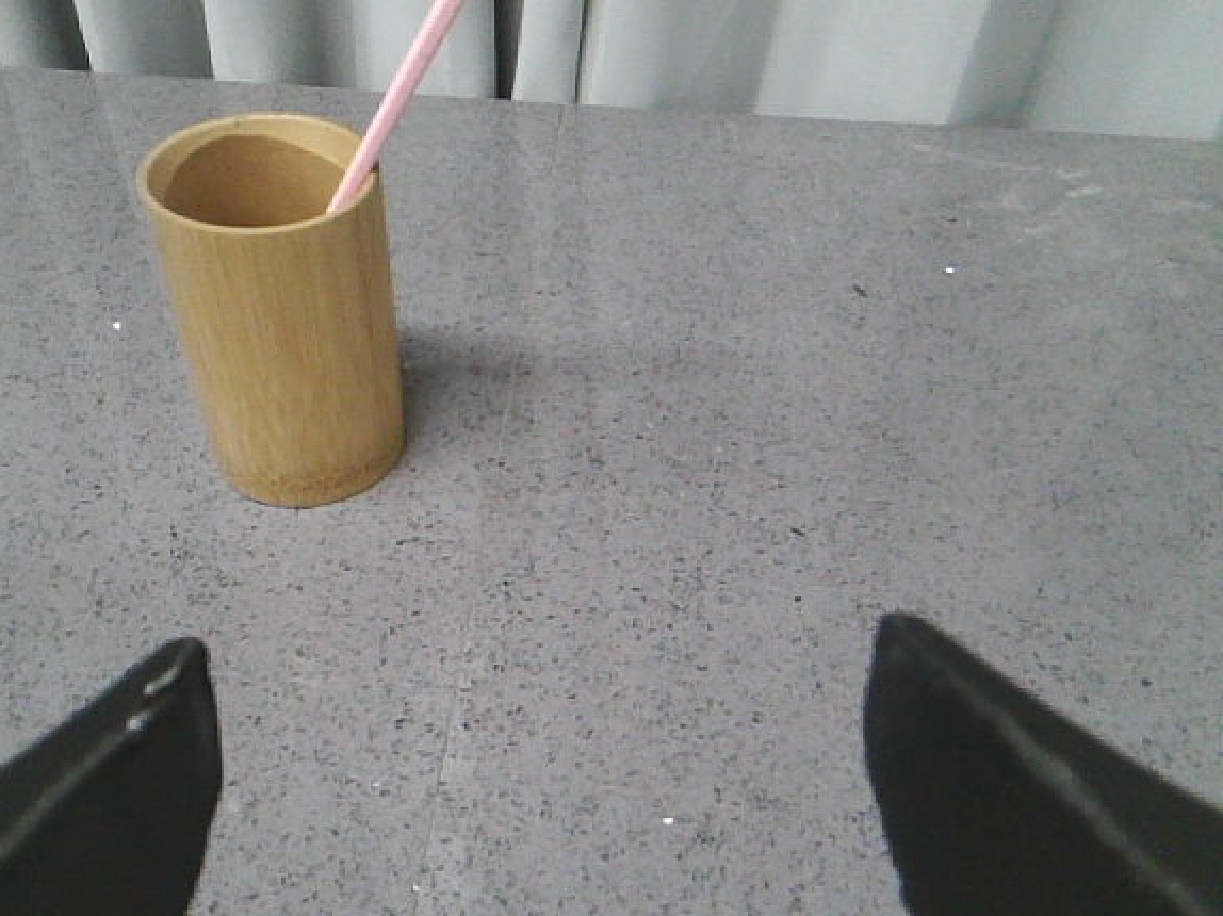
max dimension of the holder = 14.8 cm.
depth to the holder = 35.0 cm.
the chopstick depth estimate = 33.2 cm.
the holder breadth = 7.7 cm.
